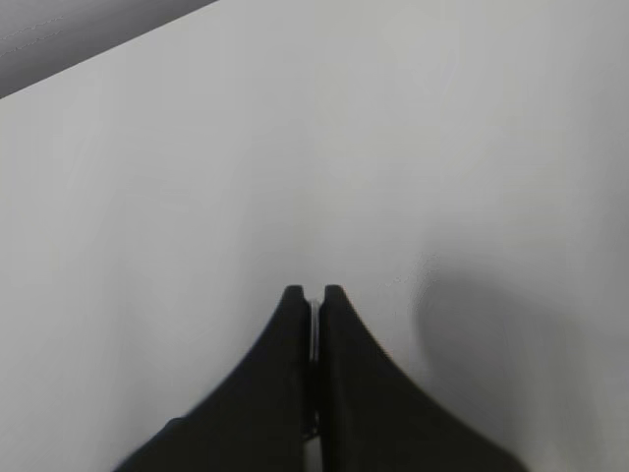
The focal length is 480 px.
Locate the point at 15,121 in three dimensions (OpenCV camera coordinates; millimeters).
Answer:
(-196, -63, 317)

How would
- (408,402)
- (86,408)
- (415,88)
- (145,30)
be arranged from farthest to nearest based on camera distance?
(145,30), (86,408), (415,88), (408,402)

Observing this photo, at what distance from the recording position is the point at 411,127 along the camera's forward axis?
192 mm

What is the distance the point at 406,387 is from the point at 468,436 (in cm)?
1.4

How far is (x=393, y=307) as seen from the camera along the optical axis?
0.182m

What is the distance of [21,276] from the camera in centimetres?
28.8

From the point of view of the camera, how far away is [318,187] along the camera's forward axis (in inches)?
8.13

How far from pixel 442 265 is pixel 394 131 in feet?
0.187

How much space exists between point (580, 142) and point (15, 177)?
0.313 meters

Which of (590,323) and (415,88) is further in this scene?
(415,88)

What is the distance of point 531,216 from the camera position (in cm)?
16.6

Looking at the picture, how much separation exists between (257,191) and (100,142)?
0.378 feet

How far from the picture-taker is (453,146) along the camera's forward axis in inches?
7.19

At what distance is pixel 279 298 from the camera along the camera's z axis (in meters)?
0.207

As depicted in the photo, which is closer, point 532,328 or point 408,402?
point 408,402

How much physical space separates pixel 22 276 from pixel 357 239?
21.3 cm

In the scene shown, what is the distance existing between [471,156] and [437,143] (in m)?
0.014

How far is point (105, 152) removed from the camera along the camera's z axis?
274mm

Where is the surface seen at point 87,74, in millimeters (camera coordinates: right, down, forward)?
(-137, -86, 292)

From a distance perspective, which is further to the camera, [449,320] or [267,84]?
[267,84]

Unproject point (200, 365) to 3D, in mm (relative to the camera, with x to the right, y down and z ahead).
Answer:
(-53, 67, 220)

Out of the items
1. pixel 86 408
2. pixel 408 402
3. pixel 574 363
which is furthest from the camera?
pixel 86 408

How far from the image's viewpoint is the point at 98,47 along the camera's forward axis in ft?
1.088
